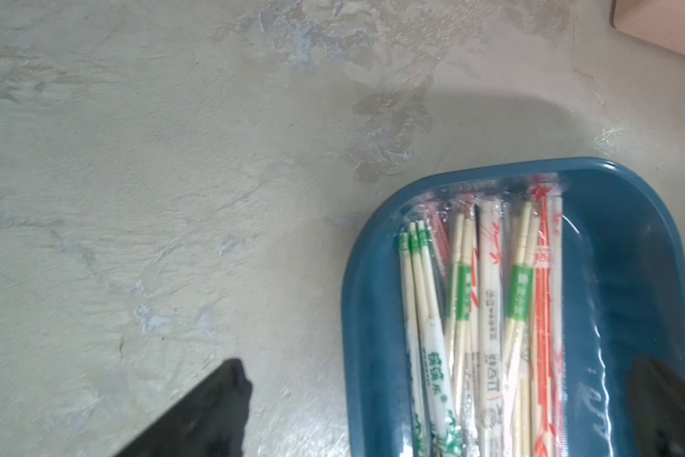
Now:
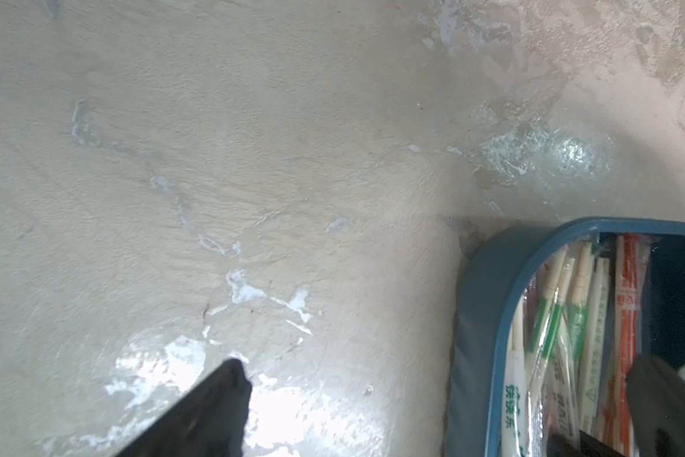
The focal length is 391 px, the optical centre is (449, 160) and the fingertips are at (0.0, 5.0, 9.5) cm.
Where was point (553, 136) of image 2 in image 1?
[433, 116]
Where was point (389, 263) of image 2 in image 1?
[286, 271]
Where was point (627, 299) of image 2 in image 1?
[539, 254]
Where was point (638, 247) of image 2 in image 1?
[549, 201]
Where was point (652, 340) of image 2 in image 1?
[587, 293]
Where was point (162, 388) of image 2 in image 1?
[93, 419]
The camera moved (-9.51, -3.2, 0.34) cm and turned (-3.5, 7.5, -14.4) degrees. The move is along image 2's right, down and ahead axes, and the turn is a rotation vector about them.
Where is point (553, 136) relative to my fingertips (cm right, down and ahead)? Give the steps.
Same point in image 1: (433, 116)
Lens distortion: small
Corrected for the turn = (433, 116) rotated by (3.5, -7.5, 14.4) degrees = (396, 82)
Disparity in x = 396 - 553 = -157 px
Pixels from centre = 396 - 449 = -53 px
Depth = (focal length * move right - pixels from centre * move ahead) / disparity = (391 * (-9.51) - (-53) * 0.34) / (-157) = (-3718.41 - (-18.02)) / (-157) = -3700.39 / (-157) = 23.6 cm
Right of the camera = (x - centre x) * depth / focal length = (553 - 449) * 23.6 / 391 = 6.3 cm
Down from the camera = (y - centre y) * depth / focal length = (136 - 160) * 23.6 / 391 = -1.4 cm
Offset = (right, down, depth) - fingertips = (6.3, -1.4, 23.6) - (0.0, 5.0, 9.5) = (6.3, -6.4, 14.1) cm
Would closing now pinch that exact spot? no
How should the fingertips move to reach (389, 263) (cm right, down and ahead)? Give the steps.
Same point in image 1: (286, 271)
Lens distortion: small
Corrected for the turn = (286, 271) rotated by (3.5, -7.5, 14.4) degrees = (204, 200)
Disparity in x = 204 - 389 = -185 px
Pixels from centre = 204 - 449 = -245 px
Depth = (focal length * move right - pixels from centre * move ahead) / disparity = (391 * (-9.51) - (-245) * 0.34) / (-185) = (-3718.41 - (-83.3)) / (-185) = -3635.11 / (-185) = 19.6 cm
Right of the camera ~ -3.0 cm
Down from the camera ~ 4.8 cm
Offset = (right, down, depth) - fingertips = (-3.0, 4.8, 19.6) - (0.0, 5.0, 9.5) = (-3.0, -0.2, 10.1) cm
Would closing now pinch that exact spot? no
